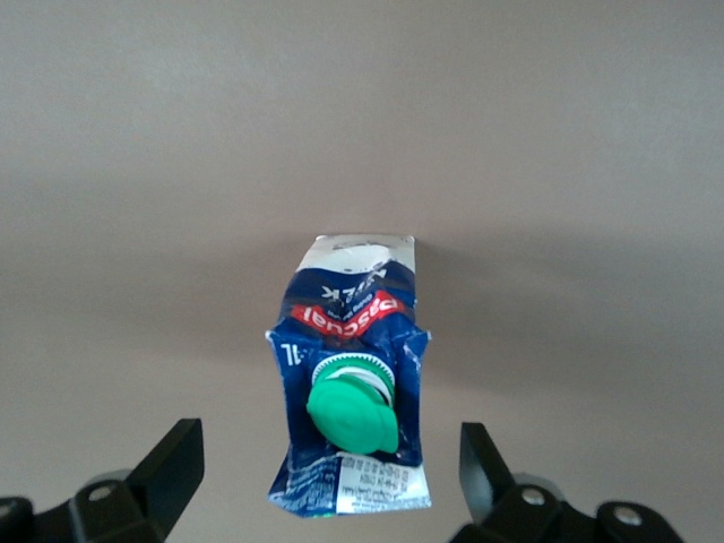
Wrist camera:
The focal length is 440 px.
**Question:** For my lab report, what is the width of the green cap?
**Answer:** 31 mm.

